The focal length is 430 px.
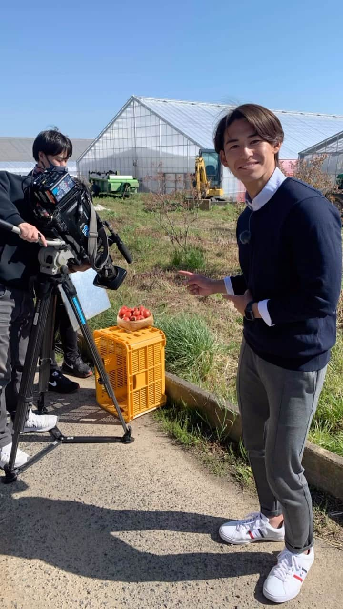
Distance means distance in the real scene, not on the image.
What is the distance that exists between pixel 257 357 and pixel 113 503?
52.2 inches

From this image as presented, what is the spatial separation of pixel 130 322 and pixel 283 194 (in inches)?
81.2

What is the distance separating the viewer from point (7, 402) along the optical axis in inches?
114

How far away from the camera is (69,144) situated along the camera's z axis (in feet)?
9.57

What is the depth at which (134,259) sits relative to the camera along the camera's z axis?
8109 millimetres

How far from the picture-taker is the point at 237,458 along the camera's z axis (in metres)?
2.79

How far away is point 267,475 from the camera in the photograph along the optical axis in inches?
70.9

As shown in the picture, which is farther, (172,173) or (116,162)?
(116,162)

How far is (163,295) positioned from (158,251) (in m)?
2.87

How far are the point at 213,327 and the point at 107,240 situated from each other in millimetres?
2326

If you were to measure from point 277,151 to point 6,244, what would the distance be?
5.02 feet

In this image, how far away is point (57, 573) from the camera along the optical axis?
2033mm

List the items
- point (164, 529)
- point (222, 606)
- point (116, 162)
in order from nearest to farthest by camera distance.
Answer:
point (222, 606) → point (164, 529) → point (116, 162)

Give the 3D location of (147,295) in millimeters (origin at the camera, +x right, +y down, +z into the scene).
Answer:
(-315, -118, 5809)

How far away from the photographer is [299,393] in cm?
163

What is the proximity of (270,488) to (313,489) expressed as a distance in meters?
0.57

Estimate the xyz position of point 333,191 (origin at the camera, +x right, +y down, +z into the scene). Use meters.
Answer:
(3.63, -2.54, 9.71)

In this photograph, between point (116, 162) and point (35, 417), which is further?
point (116, 162)

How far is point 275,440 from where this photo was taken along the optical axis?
5.62 ft

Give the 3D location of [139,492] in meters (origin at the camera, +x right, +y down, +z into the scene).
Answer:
(-0.19, 1.10, 2.54)

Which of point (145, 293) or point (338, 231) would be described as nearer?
point (338, 231)

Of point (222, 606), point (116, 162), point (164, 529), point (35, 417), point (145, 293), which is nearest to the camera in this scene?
point (222, 606)

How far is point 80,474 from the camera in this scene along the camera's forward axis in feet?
8.91
